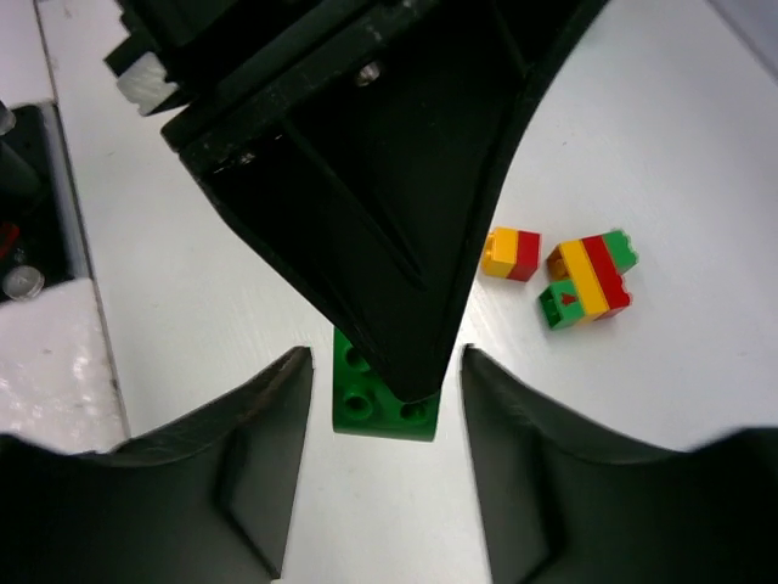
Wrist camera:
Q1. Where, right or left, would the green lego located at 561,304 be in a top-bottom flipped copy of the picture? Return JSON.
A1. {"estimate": "right"}

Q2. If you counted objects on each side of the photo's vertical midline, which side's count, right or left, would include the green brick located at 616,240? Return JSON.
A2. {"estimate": "right"}

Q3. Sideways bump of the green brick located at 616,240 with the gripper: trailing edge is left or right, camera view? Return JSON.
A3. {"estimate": "left"}

